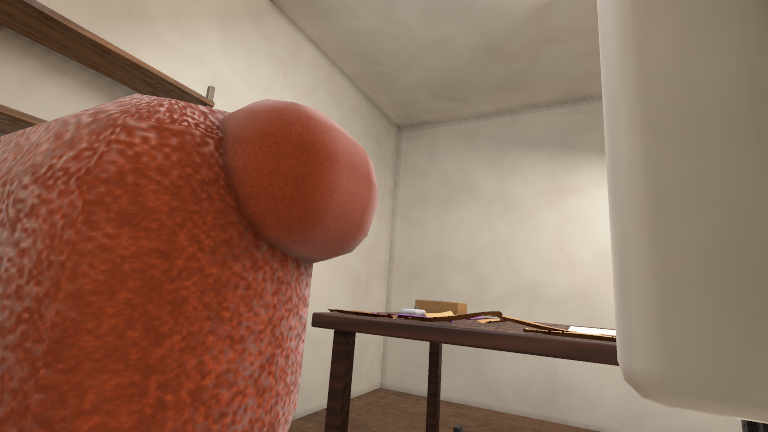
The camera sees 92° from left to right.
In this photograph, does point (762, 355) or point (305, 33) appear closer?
point (762, 355)

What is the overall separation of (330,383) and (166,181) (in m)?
1.108

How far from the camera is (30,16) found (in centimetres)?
117.8

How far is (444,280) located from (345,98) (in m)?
1.823

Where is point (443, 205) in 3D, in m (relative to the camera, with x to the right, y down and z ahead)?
(0.571, -0.101, 3.592)

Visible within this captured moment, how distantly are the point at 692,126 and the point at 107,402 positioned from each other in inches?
15.79

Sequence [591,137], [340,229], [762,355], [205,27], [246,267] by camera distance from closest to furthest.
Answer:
[762,355] < [246,267] < [340,229] < [205,27] < [591,137]

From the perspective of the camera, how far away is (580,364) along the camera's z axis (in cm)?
280.4

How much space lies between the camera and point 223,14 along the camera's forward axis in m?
2.051

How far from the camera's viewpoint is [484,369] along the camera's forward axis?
10.173ft

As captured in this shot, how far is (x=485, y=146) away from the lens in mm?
3531

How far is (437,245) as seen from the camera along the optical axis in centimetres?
353.0

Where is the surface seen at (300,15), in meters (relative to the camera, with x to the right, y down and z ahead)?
(-0.553, -1.329, 2.480)

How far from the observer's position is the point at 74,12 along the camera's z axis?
1435mm

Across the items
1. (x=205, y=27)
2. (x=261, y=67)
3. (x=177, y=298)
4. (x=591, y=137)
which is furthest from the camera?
(x=591, y=137)

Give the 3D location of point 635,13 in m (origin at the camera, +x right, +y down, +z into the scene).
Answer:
(0.127, -0.102, 0.189)

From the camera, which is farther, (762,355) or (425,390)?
(425,390)

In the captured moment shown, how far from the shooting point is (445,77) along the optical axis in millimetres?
3045

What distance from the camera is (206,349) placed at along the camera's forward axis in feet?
1.046

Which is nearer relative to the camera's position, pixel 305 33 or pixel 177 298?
pixel 177 298

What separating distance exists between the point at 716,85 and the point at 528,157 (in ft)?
11.114

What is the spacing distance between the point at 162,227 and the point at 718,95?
0.366 meters

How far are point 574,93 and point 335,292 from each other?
256.3 cm
